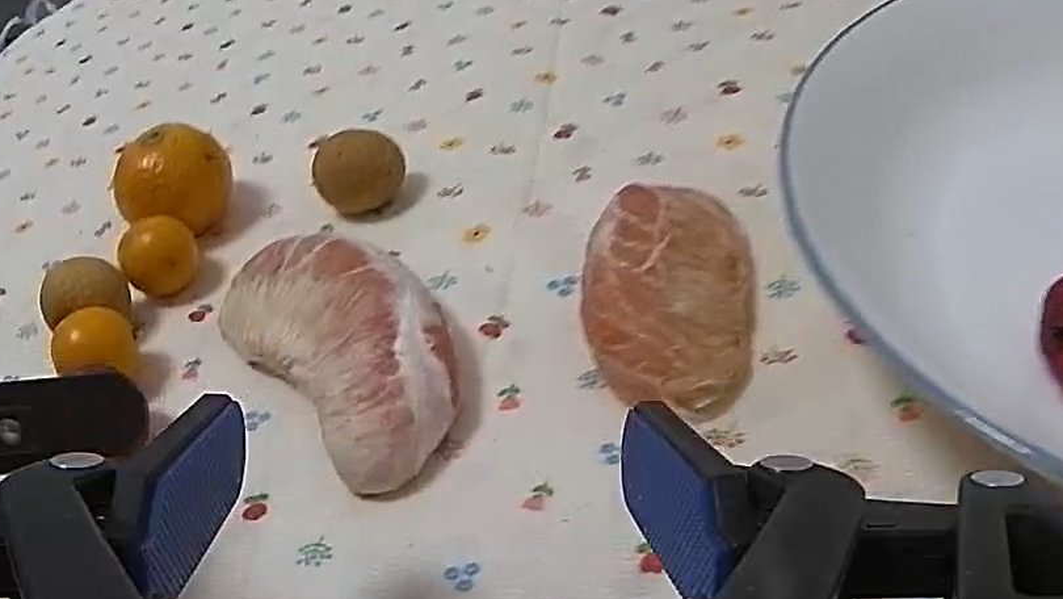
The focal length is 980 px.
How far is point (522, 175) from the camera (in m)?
0.293
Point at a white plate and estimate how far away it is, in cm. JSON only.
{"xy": [1022, 124], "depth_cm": 23.3}
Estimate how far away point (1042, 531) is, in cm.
7.3
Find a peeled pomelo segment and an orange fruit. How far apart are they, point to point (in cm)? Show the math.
Peeled pomelo segment: pixel (322, 313), depth: about 23.5 cm
Orange fruit: pixel (169, 171), depth: about 29.5 cm
Gap across the image: about 6.4 cm
Depth gap = 29.5 - 23.5 = 6.0 cm
Total distance = sqrt(gap across the image^2 + depth gap^2) = sqrt(6.4^2 + 6.0^2) = 8.8 cm
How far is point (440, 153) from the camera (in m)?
0.317
